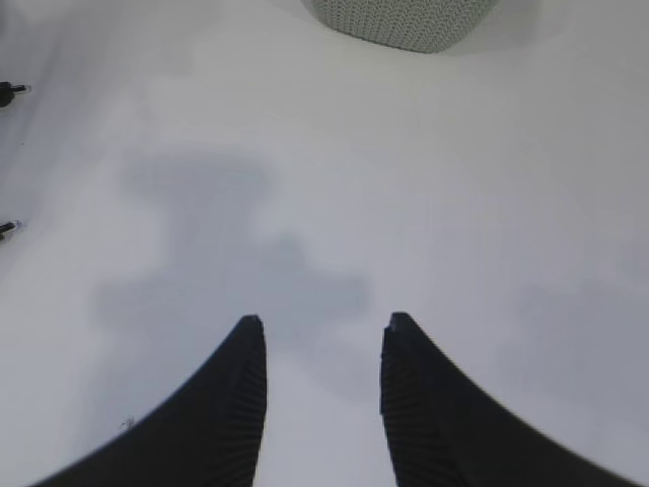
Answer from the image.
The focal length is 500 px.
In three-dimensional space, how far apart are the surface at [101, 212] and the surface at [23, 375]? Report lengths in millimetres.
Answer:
around 105mm
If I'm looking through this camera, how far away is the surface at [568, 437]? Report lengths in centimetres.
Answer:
around 30.6cm
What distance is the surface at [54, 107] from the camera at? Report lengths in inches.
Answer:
around 13.5in
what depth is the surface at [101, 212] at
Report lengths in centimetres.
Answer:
around 32.3cm
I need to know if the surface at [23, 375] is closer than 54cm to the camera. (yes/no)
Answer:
yes
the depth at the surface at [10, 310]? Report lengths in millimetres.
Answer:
around 297mm
